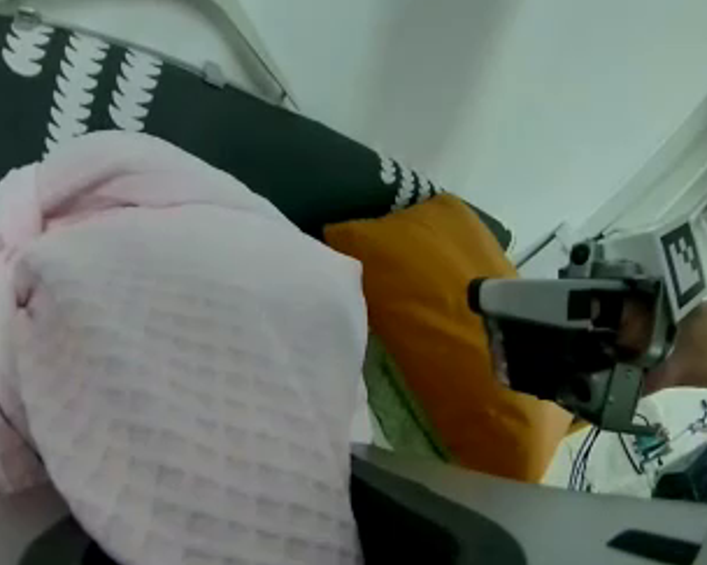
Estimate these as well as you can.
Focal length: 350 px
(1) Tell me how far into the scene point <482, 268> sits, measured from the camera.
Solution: 69.4 centimeters
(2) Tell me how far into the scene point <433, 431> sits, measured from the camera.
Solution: 58.8 centimeters
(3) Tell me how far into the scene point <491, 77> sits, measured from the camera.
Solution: 64.4 centimeters
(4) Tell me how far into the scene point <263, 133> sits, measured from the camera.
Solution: 51.2 centimeters
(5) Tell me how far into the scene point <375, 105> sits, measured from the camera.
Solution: 62.6 centimeters
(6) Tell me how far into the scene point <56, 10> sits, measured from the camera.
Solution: 25.4 centimeters
